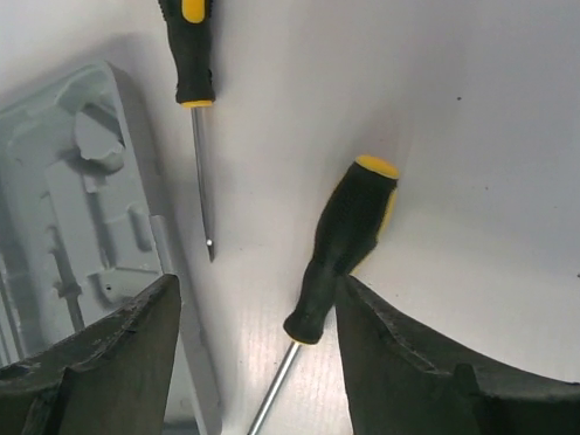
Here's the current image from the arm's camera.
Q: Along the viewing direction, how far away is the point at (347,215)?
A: 17.9 centimeters.
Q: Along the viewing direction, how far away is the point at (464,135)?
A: 17.9 centimeters.
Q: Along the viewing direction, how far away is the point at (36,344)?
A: 26.0 centimeters.
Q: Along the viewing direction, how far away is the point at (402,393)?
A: 8.1 centimeters.
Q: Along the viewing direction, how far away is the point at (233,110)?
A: 21.1 centimeters.
